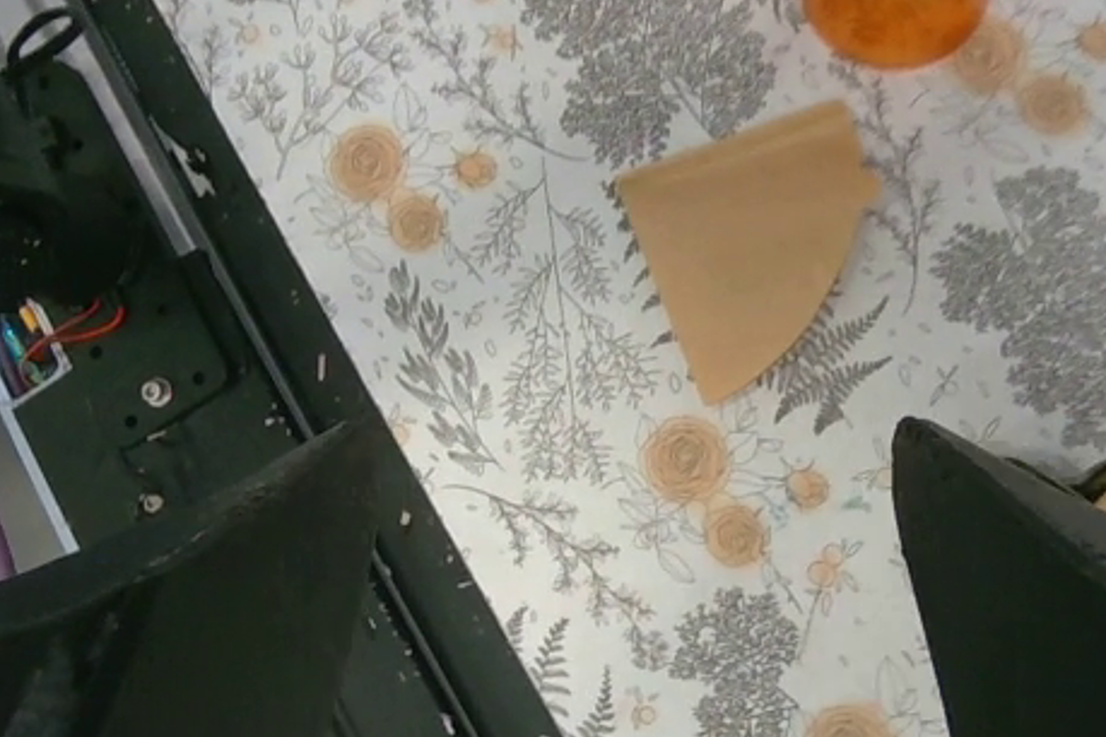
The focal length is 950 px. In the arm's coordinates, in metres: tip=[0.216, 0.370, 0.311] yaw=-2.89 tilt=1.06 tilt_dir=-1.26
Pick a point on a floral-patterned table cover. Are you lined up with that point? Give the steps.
Floral-patterned table cover: at (446, 13)
Where the gripper would land if it went straight down: (712, 479)
Error right in the picture ≈ -0.128 m
Error up in the picture ≈ 0.233 m
Picture right, in the arm's axes = (cos(yaw), sin(yaw)) = (cos(-2.89), sin(-2.89)) = (-0.969, -0.249)
Picture up, in the arm's axes = (-sin(yaw), cos(yaw)) = (0.249, -0.969)
Move = error right × picture right + error up × picture up = -0.128 × (-0.969, -0.249) + 0.233 × (0.249, -0.969) = (0.182, -0.194) m
Target = tip + move = (0.216, 0.370) + (0.182, -0.194) = (0.398, 0.176) m
Distance to move = √(0.182² + (-0.194)²) = 0.266 m
Lined up (within 0.02 m)? 0.266 ≥ 0.02, so no
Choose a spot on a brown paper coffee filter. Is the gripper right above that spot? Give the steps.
Brown paper coffee filter: at (745, 217)
Where the gripper would land if it went straight down: (712, 479)
Error right in the picture ≈ 0.019 m
Error up in the picture ≈ 0.120 m
Picture right, in the arm's axes = (cos(yaw), sin(yaw)) = (cos(-2.89), sin(-2.89)) = (-0.969, -0.249)
Picture up, in the arm's axes = (-sin(yaw), cos(yaw)) = (0.249, -0.969)
Move = error right × picture right + error up × picture up = 0.019 × (-0.969, -0.249) + 0.120 × (0.249, -0.969) = (0.011, -0.121) m
Target = tip + move = (0.216, 0.370) + (0.011, -0.121) = (0.227, 0.249) m
Distance to move = √(0.011² + (-0.121)²) = 0.121 m
Lined up (within 0.02 m)? 0.121 ≥ 0.02, so no
